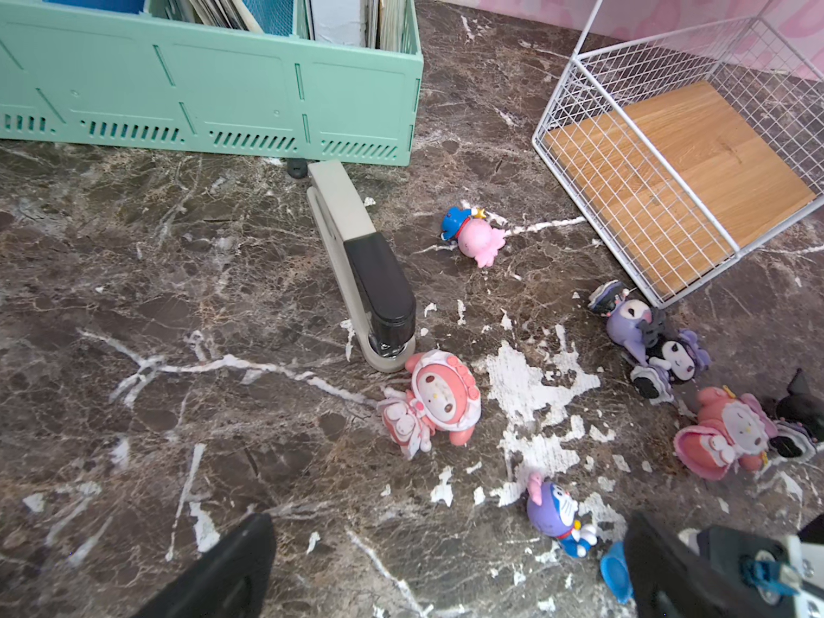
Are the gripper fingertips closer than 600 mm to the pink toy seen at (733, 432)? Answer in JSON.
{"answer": true}
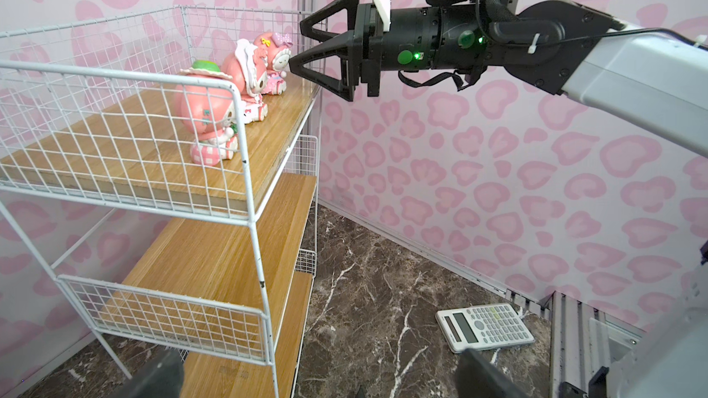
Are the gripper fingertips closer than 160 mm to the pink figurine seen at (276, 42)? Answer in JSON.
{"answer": false}
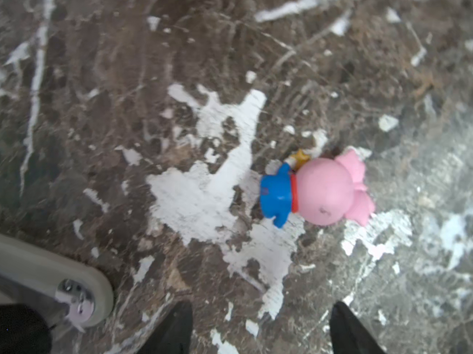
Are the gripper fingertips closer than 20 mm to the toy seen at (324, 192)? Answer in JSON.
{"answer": false}
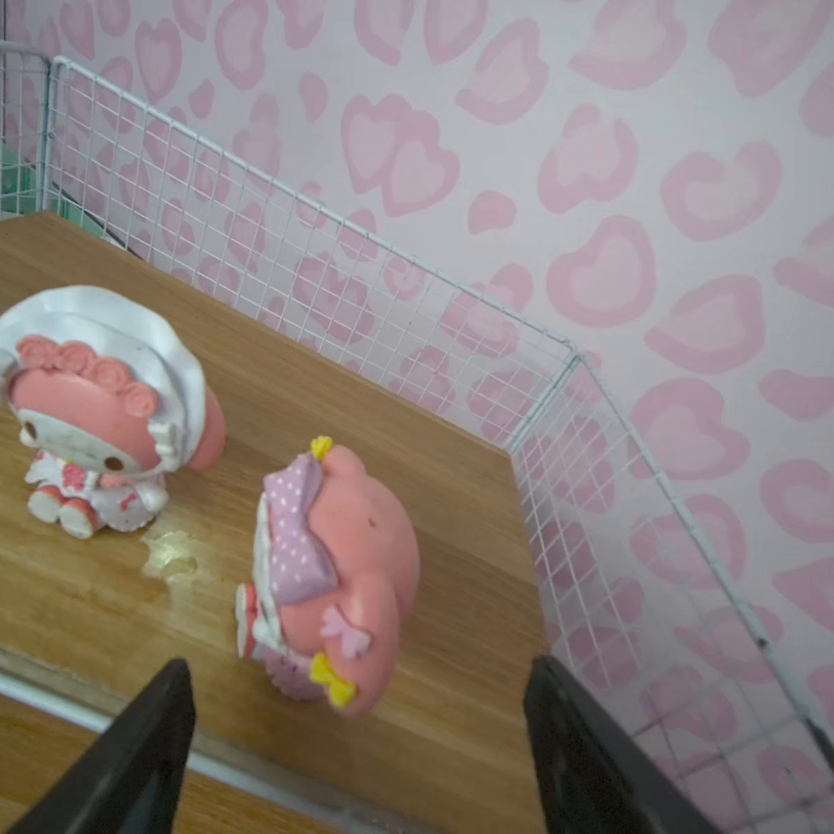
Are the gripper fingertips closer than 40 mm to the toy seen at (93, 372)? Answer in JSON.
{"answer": false}
